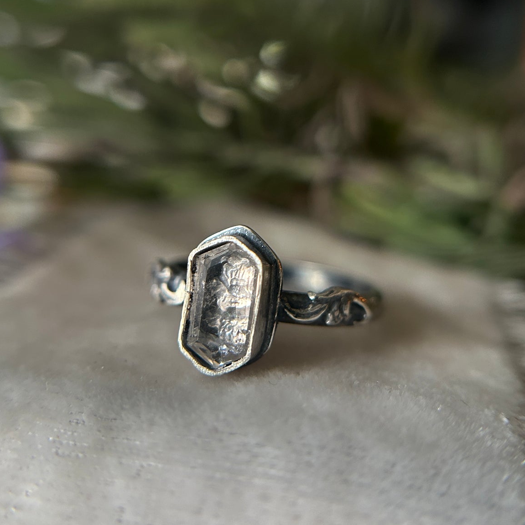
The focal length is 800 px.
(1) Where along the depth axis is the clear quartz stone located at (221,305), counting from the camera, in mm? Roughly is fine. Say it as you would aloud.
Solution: seventy-two millimetres
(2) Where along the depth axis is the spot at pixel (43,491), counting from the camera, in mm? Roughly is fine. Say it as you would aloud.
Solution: fifty-six millimetres
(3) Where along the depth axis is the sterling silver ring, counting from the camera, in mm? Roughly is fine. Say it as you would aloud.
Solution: seventy millimetres
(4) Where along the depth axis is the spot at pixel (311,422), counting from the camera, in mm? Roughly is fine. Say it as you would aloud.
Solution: sixty millimetres
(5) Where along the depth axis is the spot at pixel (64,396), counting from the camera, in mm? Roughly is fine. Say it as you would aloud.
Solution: sixty-one millimetres
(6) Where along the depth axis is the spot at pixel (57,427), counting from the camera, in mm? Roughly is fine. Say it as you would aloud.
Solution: fifty-nine millimetres
